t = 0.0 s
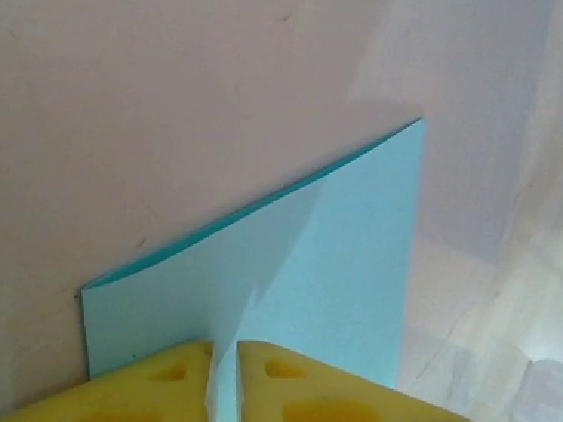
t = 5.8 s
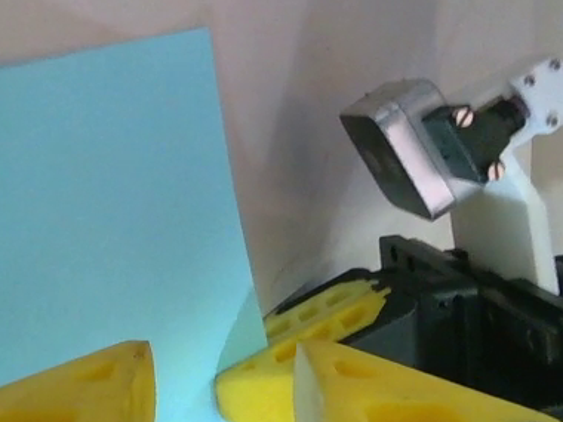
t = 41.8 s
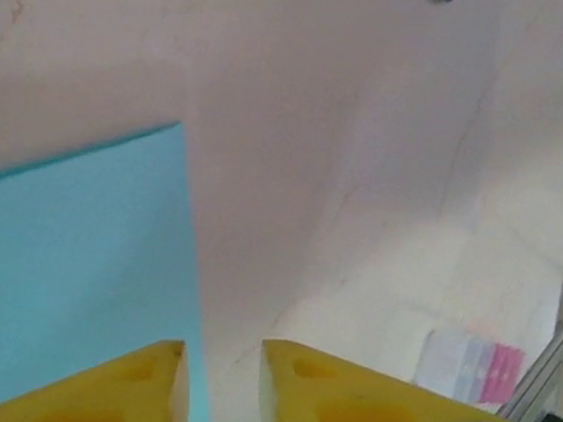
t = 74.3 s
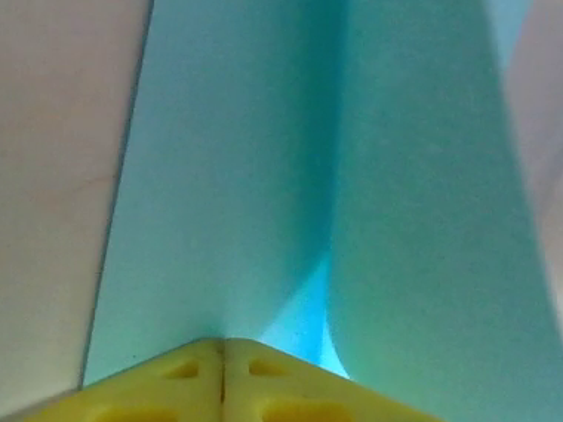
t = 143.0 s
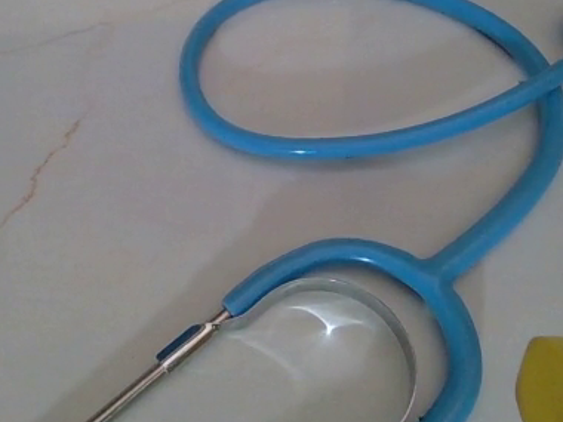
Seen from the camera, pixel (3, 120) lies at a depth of 0.238 m.
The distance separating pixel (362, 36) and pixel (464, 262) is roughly 0.120 m.
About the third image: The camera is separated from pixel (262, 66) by 0.193 m.
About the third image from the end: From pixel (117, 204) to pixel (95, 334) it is 0.038 m.
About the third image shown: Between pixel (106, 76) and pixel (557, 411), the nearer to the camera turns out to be pixel (106, 76).
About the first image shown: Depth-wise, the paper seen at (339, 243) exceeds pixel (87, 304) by 0.052 m.
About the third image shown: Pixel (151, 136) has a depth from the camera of 0.163 m.
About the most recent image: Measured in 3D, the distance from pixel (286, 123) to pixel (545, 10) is 0.130 m.
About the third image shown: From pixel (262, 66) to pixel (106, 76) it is 0.063 m.
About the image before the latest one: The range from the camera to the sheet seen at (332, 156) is 0.097 m.
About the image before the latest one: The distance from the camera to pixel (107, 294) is 0.071 m.
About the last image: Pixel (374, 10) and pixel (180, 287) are 0.161 m apart.
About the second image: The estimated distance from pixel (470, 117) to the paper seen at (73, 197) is 0.115 m.
